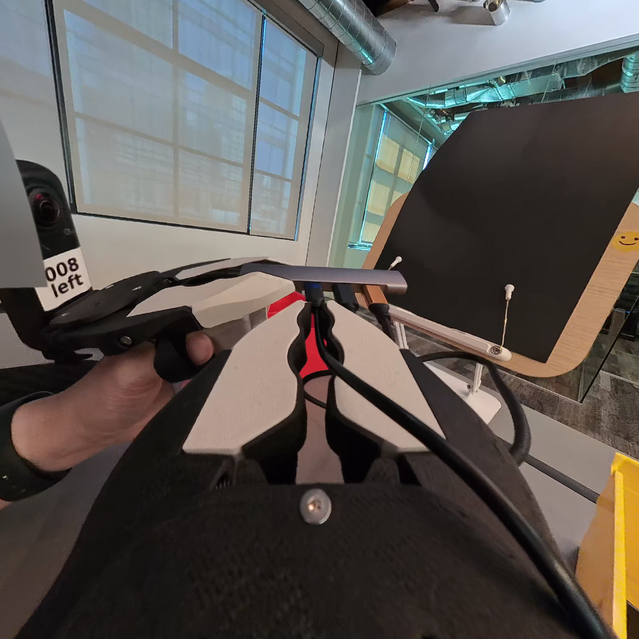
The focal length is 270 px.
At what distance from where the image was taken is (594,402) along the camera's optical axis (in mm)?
2195

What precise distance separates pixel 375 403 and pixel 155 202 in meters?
3.075

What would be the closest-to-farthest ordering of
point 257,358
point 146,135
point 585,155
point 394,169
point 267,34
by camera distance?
1. point 257,358
2. point 585,155
3. point 146,135
4. point 267,34
5. point 394,169

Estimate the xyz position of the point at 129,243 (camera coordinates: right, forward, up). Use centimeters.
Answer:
(-170.0, 240.1, 68.4)

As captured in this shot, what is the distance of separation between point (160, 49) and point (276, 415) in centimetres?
331.7

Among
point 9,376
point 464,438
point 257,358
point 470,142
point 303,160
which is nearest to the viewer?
point 464,438

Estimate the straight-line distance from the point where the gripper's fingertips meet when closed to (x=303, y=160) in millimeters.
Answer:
3803

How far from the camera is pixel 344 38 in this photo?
249.5cm

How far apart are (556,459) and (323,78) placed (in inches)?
159.56

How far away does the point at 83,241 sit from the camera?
86.15 inches

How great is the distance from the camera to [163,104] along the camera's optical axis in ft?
7.568

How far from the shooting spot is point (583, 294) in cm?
31.7

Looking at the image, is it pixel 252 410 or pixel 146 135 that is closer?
pixel 252 410

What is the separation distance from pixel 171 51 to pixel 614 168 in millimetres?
3203

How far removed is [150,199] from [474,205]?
9.391 ft

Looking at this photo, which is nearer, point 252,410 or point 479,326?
point 252,410

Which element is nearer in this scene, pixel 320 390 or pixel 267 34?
pixel 320 390

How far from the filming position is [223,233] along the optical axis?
2936 mm

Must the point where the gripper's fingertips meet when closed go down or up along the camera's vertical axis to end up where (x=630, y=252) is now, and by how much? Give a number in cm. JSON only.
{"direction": "up", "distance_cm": 6.9}

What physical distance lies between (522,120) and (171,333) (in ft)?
2.061

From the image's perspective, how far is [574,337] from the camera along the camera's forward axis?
31.3 cm

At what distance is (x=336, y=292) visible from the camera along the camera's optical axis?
158mm

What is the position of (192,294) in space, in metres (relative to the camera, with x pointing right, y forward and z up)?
(-0.072, 0.152, 0.014)

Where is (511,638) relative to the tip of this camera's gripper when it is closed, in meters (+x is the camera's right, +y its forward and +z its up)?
(0.028, -0.108, -0.050)

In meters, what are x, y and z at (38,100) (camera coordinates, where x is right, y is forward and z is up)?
(-1.935, 1.846, 1.511)

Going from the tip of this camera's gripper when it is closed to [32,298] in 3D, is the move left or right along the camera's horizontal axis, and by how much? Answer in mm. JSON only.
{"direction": "left", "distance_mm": 167}

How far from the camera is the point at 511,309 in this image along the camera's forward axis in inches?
13.96
